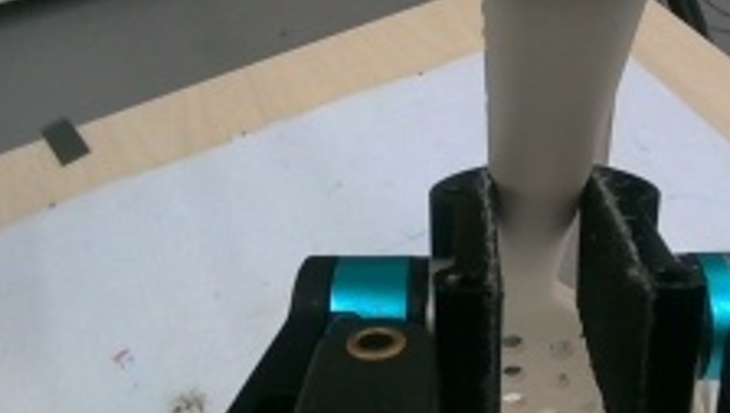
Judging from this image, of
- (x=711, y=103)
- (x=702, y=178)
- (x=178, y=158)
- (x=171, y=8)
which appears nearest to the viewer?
(x=702, y=178)

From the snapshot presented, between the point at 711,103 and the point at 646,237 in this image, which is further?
the point at 711,103

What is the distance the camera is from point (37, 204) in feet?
1.638

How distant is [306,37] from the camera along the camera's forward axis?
1.720 meters

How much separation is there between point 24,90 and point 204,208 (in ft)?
4.840

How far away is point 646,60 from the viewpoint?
1.622 feet

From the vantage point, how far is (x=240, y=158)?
471mm

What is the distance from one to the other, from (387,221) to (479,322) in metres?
0.337

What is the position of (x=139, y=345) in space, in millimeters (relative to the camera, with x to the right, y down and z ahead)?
(-115, 72, 388)

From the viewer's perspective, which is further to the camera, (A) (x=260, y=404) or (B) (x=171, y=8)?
(B) (x=171, y=8)

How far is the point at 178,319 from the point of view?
394mm

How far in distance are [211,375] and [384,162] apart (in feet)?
0.535

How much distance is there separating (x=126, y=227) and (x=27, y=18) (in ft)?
5.671

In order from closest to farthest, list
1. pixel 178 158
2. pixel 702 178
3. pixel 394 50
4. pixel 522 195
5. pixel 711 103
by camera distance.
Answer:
pixel 522 195, pixel 702 178, pixel 711 103, pixel 178 158, pixel 394 50

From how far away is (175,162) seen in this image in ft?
1.573

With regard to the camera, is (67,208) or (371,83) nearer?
(67,208)

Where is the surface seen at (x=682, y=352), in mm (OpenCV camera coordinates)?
(34, 16, 73)

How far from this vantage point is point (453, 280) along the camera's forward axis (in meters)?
0.079

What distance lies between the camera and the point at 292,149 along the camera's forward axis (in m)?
0.469

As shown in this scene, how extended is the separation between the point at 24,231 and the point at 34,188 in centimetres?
5.9

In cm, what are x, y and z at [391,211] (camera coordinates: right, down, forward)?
(1.7, 0.3, 41.8)

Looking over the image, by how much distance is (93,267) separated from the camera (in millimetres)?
430

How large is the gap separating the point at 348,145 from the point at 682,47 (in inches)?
10.20
